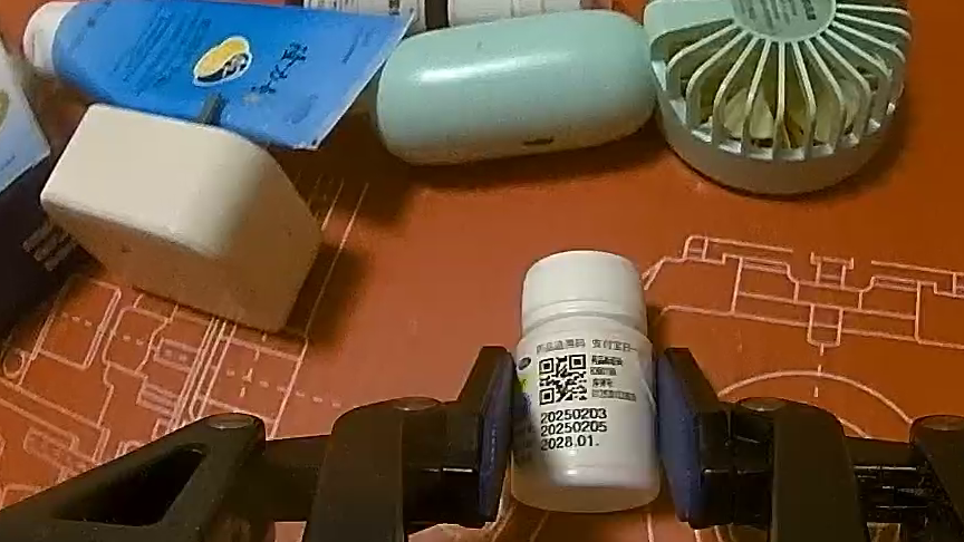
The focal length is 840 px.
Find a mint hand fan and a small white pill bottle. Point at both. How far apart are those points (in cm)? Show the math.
Mint hand fan: pixel (699, 79), depth ≈ 17.7 cm
Small white pill bottle: pixel (587, 386), depth ≈ 12.7 cm
Gap across the image ≈ 5.8 cm
Depth gap = 17.7 - 12.7 = 5.0 cm
Total distance = √(gap across the image² + depth gap²) = √(5.8² + 5.0²) = 7.7 cm
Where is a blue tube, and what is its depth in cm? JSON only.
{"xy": [208, 63], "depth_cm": 20.5}
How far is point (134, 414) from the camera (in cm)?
17.5
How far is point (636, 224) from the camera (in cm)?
19.2
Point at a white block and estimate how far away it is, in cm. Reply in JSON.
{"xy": [185, 213], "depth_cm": 15.0}
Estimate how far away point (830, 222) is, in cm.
18.7
